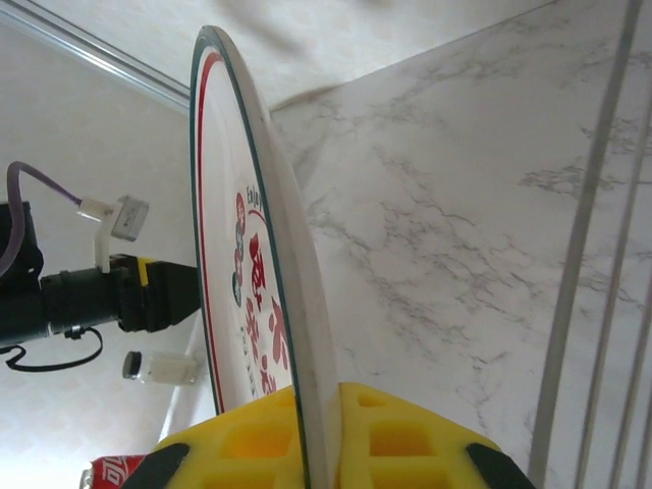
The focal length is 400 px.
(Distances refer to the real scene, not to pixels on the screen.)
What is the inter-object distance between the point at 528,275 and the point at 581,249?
3.9 cm

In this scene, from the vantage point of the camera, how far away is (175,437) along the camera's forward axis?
6.6cm

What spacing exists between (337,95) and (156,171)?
0.38 metres

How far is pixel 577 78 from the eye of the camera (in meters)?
0.31

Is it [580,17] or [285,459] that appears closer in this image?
[285,459]

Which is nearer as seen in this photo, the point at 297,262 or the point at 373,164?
the point at 297,262

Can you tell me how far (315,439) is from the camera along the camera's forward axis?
0.06 meters

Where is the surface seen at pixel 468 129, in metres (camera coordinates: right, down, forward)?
(0.135, -0.112, 0.379)

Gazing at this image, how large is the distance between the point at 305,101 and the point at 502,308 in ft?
1.55

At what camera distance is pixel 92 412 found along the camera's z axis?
2.278ft

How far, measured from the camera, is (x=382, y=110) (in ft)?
1.60

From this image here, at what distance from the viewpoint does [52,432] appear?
66.1 cm

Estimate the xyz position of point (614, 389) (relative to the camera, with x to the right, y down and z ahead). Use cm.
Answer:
(17.4, 8.5, 23.8)

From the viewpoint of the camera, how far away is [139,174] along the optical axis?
0.72 metres

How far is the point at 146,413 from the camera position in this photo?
748 millimetres

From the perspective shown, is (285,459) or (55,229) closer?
(285,459)

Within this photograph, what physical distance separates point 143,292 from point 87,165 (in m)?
0.42
